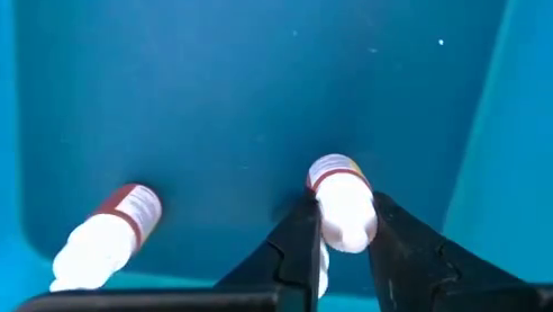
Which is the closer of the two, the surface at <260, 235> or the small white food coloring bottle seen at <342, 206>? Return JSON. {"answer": "small white food coloring bottle seen at <342, 206>"}
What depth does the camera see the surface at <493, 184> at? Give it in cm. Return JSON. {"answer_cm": 12.3}
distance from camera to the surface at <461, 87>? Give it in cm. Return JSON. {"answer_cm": 12.2}
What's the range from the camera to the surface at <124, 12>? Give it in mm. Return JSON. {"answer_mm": 120}
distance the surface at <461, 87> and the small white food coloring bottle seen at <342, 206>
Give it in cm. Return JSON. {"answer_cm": 6.8}
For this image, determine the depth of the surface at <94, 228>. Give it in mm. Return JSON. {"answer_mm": 114}
